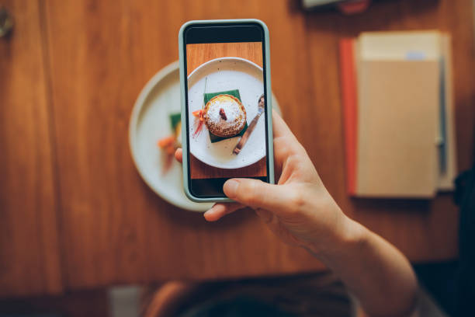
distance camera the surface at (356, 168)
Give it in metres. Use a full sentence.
The surface at (356, 168) sits 0.573 metres from the camera.
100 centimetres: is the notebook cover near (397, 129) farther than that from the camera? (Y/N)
N
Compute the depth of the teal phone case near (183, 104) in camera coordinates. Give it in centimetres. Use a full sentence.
The teal phone case near (183, 104) lies at roughly 38.9 centimetres from the camera.
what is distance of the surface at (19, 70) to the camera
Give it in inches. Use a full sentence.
The z-distance from the camera to the surface at (19, 70) is 22.5 inches.
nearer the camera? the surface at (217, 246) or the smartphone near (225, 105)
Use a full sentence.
Of the surface at (217, 246) and the smartphone near (225, 105), the camera is closer to the smartphone near (225, 105).
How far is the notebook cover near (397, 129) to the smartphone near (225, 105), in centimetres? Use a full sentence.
Between the notebook cover near (397, 129) and the smartphone near (225, 105), the distance is 29.1 centimetres.
